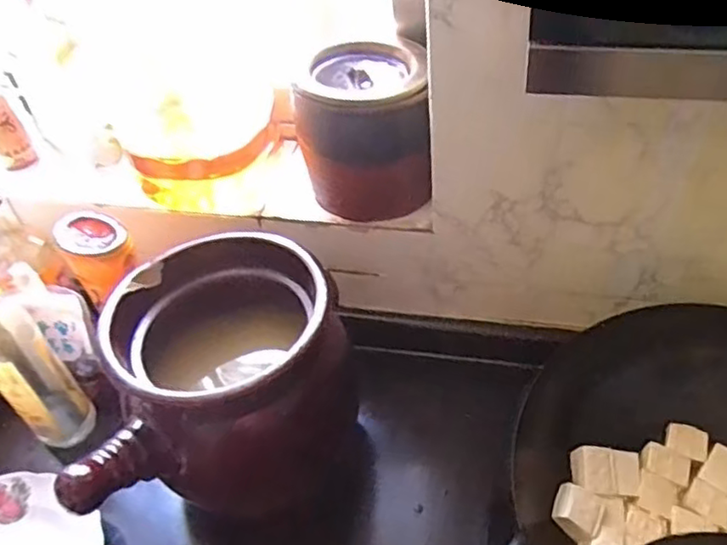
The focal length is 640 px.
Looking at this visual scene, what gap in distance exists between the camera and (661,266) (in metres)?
0.618

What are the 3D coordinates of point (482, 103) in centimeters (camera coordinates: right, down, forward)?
(10.1, -14.3, 53.6)

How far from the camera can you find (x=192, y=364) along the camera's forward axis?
655 mm

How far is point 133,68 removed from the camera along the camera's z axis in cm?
72.6

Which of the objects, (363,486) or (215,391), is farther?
(363,486)

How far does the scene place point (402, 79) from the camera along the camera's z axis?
2.068 ft

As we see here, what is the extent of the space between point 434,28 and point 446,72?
3.8cm

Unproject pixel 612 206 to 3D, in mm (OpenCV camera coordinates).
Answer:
(232, -61, 583)

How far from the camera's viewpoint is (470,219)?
630 millimetres

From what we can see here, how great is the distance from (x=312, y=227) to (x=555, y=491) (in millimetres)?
358

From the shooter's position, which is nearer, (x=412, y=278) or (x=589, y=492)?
(x=589, y=492)

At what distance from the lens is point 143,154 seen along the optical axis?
2.374 feet

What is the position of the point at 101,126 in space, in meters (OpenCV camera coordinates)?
(-0.289, -0.163, 0.737)

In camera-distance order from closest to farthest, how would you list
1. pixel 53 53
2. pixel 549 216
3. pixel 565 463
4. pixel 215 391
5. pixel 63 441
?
pixel 215 391
pixel 565 463
pixel 549 216
pixel 53 53
pixel 63 441

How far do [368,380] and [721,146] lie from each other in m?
0.436

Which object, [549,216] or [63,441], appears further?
[63,441]

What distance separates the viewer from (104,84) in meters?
0.708

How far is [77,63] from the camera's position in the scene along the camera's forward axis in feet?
2.238

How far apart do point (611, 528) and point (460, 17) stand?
42.5 centimetres

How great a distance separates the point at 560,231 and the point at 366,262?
210 millimetres

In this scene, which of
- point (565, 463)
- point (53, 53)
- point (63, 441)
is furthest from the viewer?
point (63, 441)

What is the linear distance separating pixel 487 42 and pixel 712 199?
0.248 m

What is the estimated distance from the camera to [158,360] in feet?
2.036
